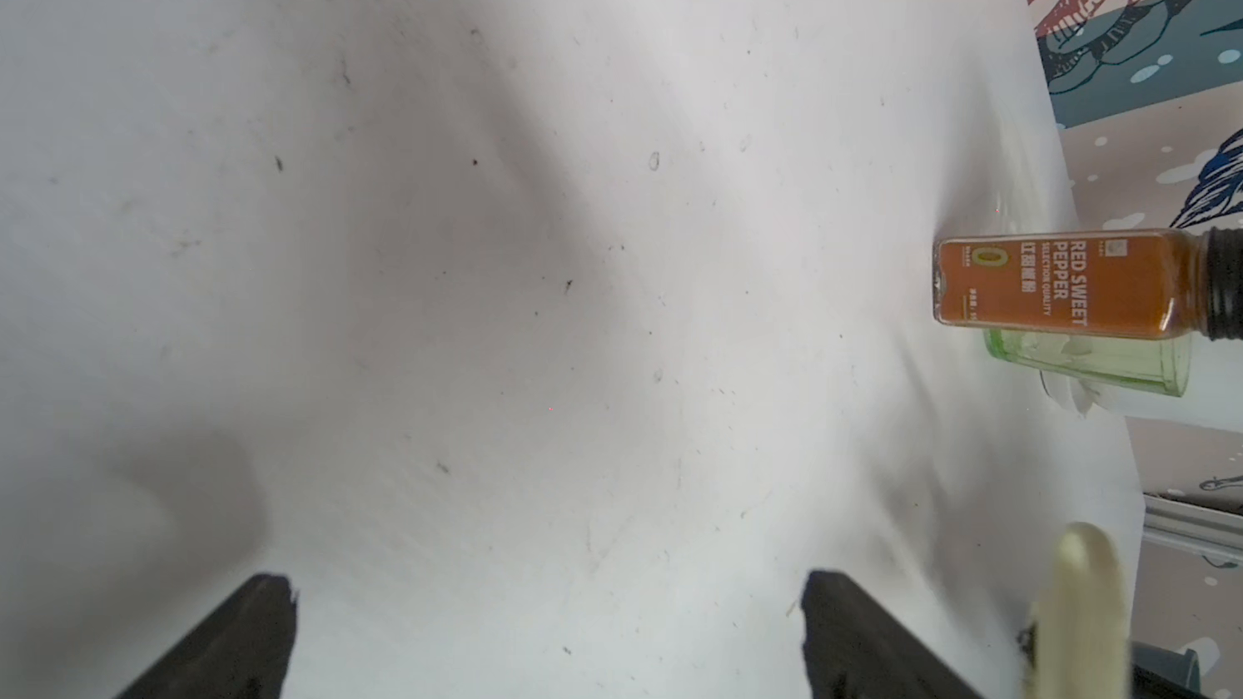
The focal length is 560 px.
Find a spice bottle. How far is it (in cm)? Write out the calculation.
Position in the image: (1128, 283)
Edge pixels: (1099, 231), (1099, 335)
Span in the image = 335 - 231 = 104 px
True span ≈ 4.2 cm
Distance from the camera = focal length * true span / span in the image = 560 * 4.2 / 104 = 22.6 cm
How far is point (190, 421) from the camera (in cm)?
10.0
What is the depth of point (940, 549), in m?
0.301
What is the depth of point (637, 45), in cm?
16.5
